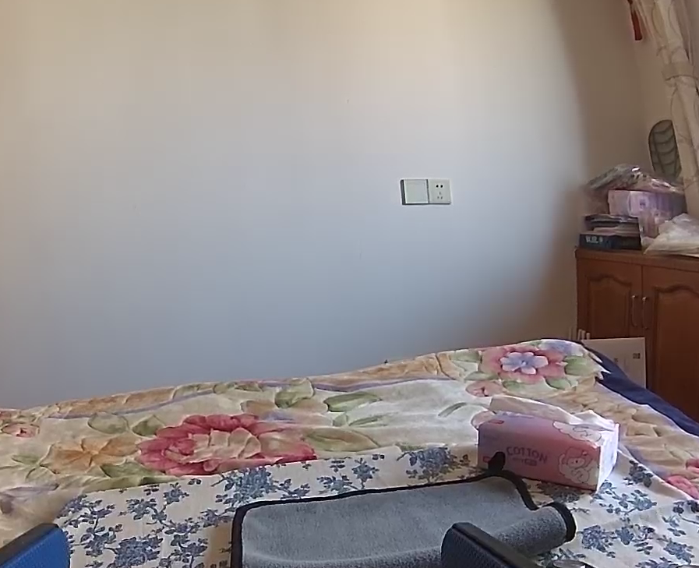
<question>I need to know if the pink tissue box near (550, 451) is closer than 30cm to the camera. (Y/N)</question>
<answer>N</answer>
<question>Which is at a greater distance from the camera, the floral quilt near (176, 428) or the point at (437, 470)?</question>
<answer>the floral quilt near (176, 428)</answer>
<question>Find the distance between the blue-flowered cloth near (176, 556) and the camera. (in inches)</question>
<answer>18.5in</answer>
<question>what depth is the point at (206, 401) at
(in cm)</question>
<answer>101.2cm</answer>
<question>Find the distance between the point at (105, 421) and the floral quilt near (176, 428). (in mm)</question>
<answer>145mm</answer>
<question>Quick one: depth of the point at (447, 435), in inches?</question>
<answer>32.4in</answer>
